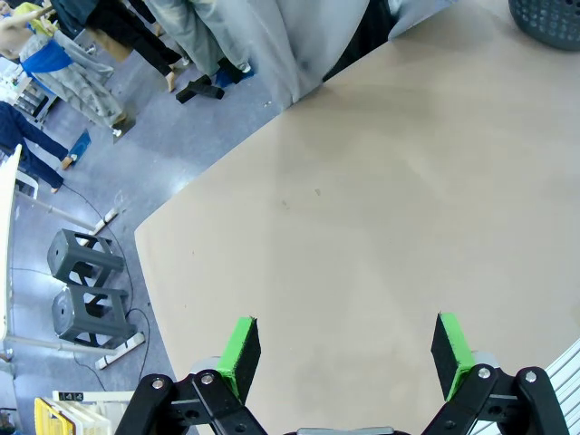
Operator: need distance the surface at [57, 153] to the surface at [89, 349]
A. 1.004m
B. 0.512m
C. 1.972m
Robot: C.
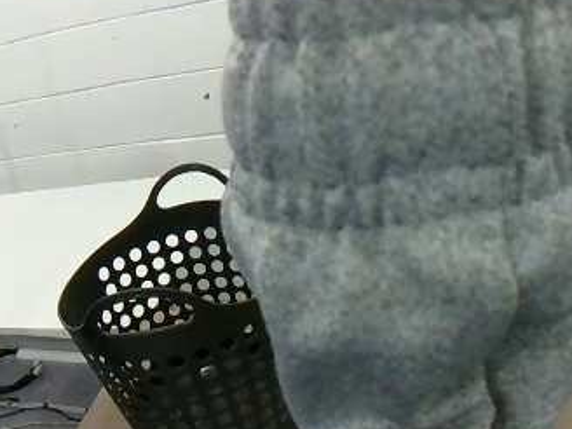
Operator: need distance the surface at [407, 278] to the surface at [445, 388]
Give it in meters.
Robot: 0.017m
